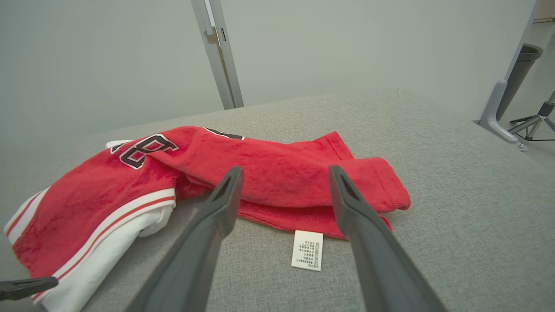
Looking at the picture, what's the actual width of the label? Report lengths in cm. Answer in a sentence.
The breadth of the label is about 2.5cm.
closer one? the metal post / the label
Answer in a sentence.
Between the metal post and the label, the one more in the foreground is the label.
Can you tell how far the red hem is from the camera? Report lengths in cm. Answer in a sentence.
Relative to the camera, the red hem sits at a depth of 20.0cm.
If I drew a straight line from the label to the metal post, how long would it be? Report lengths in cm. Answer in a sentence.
The distance separating the label and the metal post is roughly 67.2cm.
